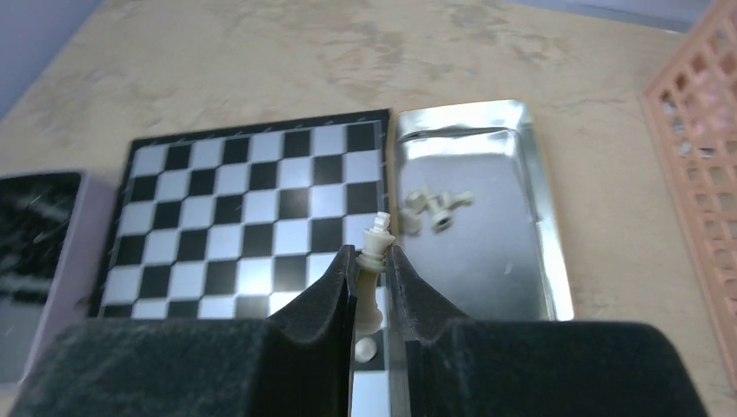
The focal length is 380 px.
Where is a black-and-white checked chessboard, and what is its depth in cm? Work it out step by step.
Location: (247, 200)
Edge pixels: (109, 239), (386, 206)
Size in the image = sqrt((386 - 109)**2 + (239 - 206)**2) = 279 px
Actual size ~ 26.7 cm
Depth = focal length * actual size / size in the image = 380 * 26.7 / 279 = 36.4 cm
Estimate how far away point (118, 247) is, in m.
0.353
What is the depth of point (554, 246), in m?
0.282
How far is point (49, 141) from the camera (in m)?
0.437
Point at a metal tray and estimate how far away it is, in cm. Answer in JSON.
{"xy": [461, 148], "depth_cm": 35.1}
